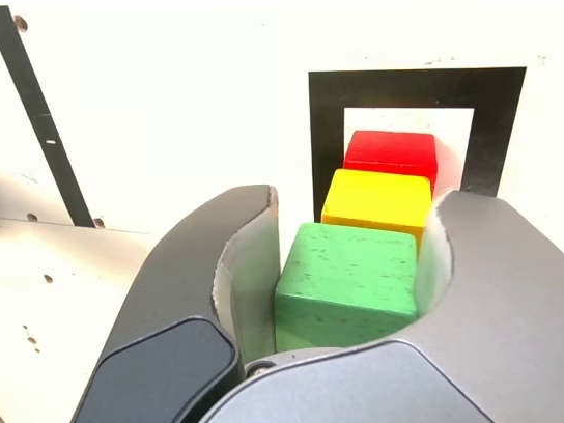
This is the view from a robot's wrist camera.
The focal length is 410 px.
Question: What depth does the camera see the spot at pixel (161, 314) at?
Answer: Around 7.4 cm.

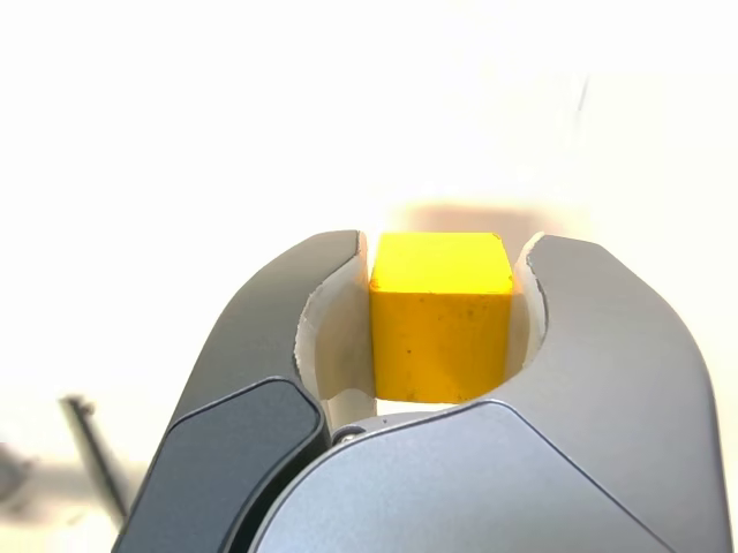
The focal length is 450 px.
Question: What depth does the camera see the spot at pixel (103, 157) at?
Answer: Around 21.8 cm.

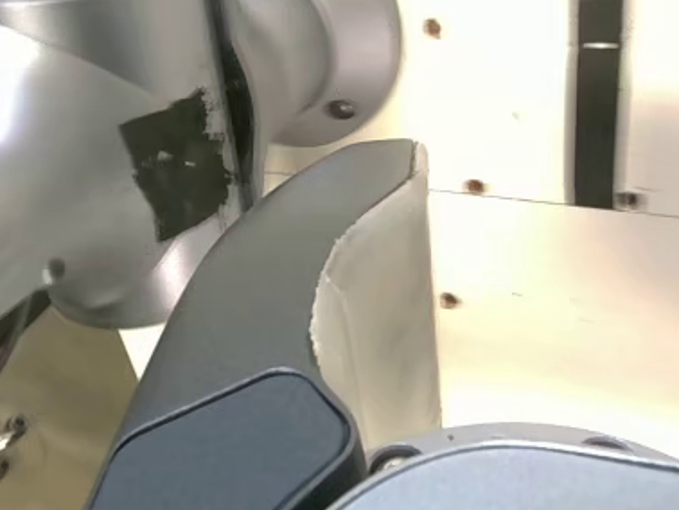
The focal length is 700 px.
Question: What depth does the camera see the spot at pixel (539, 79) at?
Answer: Around 25.6 cm.

